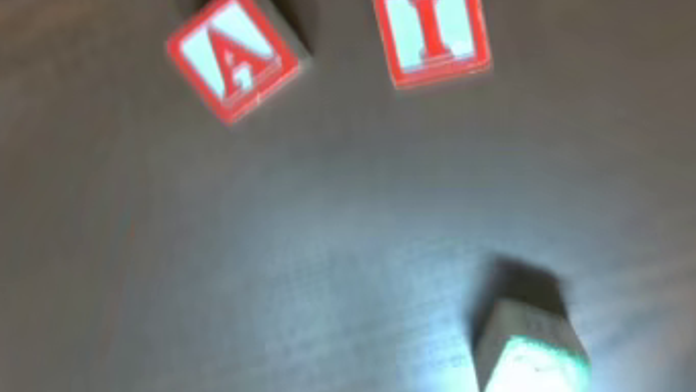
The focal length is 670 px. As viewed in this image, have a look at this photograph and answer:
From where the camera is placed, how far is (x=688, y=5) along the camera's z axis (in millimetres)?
213

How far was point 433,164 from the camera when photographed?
0.767ft

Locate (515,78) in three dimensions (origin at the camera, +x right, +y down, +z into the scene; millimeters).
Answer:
(57, -40, 224)

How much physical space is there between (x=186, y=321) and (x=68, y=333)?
46mm

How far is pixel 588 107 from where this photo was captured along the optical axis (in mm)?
224

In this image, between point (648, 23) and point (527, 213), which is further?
point (527, 213)

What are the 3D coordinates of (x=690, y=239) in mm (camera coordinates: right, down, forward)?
(127, 16, 234)

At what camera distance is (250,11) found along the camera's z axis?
195mm

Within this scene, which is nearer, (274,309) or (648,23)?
(648,23)

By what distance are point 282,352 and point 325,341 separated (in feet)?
0.06

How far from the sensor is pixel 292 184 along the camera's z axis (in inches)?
9.43

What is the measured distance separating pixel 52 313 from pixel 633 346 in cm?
22.3

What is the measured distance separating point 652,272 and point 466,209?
2.94 inches

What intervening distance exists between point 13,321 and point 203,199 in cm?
9.1

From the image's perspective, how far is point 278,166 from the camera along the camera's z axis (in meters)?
0.24

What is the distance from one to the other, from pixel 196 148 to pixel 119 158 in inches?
1.10

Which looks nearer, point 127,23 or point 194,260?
point 127,23

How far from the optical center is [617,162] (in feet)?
0.75

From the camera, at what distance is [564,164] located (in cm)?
23.0

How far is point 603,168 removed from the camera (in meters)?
0.23

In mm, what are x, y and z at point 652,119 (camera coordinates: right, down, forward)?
(106, -27, 224)
